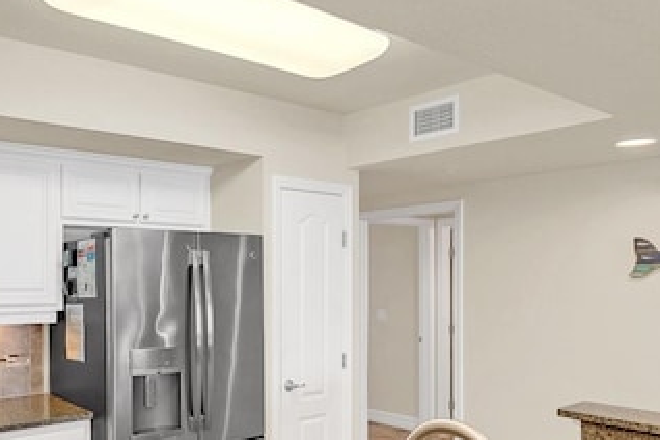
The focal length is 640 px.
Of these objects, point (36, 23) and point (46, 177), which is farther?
point (46, 177)

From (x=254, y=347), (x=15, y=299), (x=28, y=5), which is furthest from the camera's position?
(x=254, y=347)

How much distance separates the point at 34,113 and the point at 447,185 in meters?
2.95

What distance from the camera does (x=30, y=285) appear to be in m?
2.83

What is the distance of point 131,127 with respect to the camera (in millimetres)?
2830

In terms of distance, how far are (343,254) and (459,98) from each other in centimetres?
106

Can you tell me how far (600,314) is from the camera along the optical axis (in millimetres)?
4026

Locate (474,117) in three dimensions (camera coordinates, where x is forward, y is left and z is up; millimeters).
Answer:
(3363, -667, 482)

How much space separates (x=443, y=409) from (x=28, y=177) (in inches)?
183

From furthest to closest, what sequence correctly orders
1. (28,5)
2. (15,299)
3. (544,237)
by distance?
(544,237)
(15,299)
(28,5)

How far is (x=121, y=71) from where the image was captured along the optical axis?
2823 mm

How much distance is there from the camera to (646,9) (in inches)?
73.7

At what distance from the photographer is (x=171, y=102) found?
9.84ft

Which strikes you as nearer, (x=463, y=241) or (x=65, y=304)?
(x=65, y=304)

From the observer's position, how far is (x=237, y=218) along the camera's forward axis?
354 cm

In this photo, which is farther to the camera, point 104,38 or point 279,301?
point 279,301

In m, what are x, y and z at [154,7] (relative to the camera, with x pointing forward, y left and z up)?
(2.49, 0.69, 0.82)

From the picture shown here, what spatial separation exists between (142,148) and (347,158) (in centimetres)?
128

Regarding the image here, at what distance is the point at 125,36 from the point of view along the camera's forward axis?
2.51 metres

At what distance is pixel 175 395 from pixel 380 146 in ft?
5.79

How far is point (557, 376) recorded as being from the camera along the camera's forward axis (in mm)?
4147

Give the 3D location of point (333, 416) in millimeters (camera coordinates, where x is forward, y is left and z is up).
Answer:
(3716, -9, -1153)

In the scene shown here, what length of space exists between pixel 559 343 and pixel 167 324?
8.13 feet
